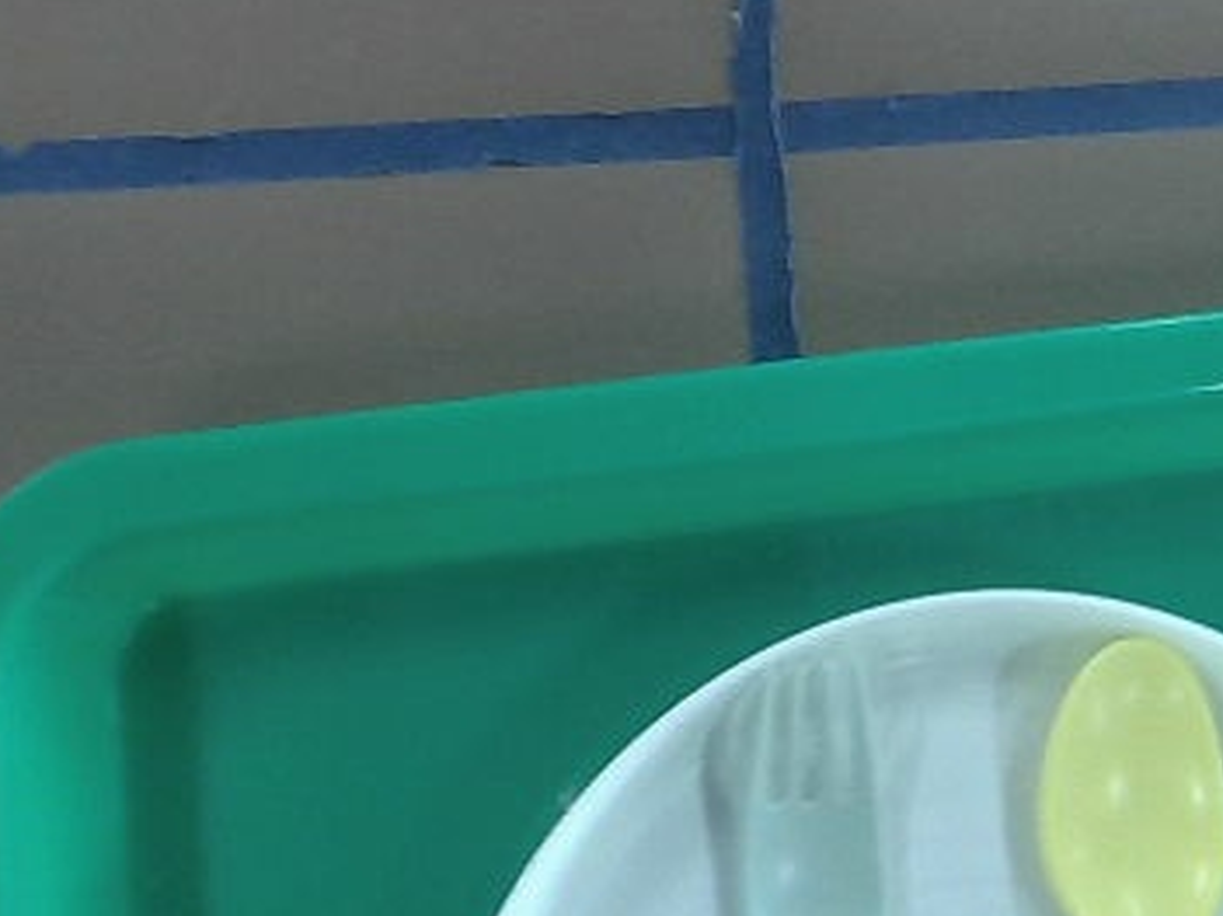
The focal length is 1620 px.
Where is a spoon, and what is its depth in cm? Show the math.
Location: (1137, 809)
Edges: (1064, 907), (1217, 907)
Size in pixels = 1217 − 1064 = 153 px
Physical size ≈ 2.6 cm
Distance from the camera = focal length × physical size / size in pixels = 1620 × 2.6 / 153 = 27.5 cm
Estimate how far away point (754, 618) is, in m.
0.285
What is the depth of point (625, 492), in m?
0.268
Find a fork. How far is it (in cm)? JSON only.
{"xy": [796, 750], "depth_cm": 27.1}
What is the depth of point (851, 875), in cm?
27.1
